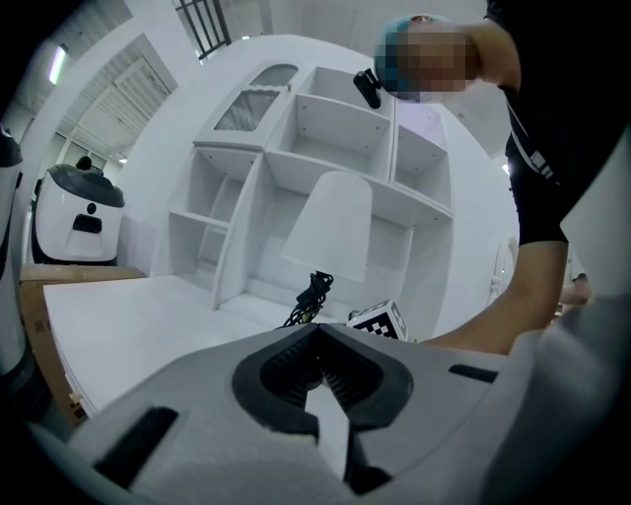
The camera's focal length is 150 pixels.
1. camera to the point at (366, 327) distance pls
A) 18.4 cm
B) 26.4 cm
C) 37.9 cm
A
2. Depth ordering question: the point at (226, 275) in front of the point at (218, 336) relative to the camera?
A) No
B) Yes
A
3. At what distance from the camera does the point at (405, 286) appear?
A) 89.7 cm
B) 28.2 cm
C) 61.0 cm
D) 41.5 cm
C
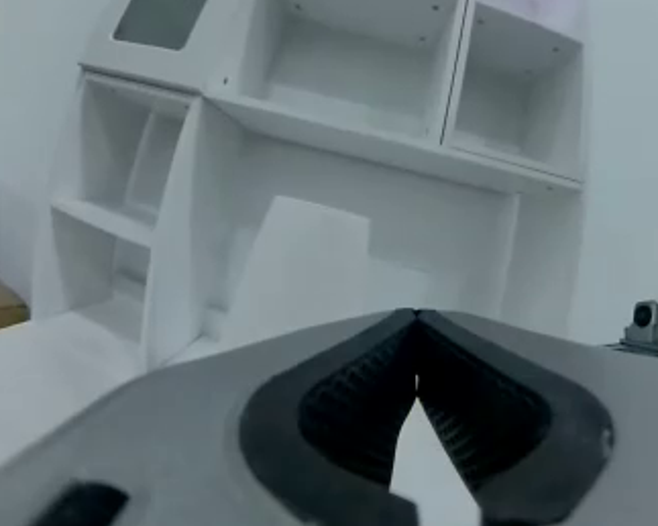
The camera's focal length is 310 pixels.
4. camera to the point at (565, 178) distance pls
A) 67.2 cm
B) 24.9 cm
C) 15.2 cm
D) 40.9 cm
D
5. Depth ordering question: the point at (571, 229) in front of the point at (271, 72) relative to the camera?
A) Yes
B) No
A
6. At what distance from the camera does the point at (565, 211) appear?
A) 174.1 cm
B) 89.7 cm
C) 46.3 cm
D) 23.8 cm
C
